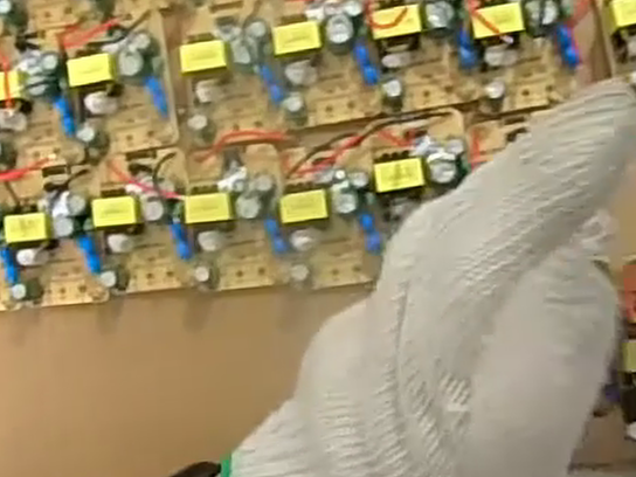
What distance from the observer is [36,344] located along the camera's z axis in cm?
34.3

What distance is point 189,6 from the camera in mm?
341

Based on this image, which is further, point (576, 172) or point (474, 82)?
point (474, 82)

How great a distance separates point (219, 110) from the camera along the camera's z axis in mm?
339

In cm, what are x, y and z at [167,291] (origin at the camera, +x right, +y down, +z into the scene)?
(-5.7, 2.0, 34.2)

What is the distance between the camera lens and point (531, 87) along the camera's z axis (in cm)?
33.6

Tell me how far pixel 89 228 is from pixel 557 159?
0.191 meters

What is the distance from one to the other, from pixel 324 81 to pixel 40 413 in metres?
0.167

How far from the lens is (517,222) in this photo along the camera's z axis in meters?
0.197

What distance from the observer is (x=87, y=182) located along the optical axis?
0.338 meters

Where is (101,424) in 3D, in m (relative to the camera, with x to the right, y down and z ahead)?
(-0.083, 0.072, 0.344)

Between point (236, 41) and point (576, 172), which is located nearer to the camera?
point (576, 172)

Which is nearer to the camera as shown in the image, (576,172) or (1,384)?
(576,172)

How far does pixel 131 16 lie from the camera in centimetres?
33.9

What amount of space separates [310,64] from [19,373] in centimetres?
16.2

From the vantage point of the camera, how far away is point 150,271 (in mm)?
339

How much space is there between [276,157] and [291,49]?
3.9cm

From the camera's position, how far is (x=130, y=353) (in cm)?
34.2

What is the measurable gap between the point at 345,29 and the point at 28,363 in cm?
17.3

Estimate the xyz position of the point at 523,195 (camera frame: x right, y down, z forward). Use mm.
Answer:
(42, -9, 196)

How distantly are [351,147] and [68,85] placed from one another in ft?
0.350
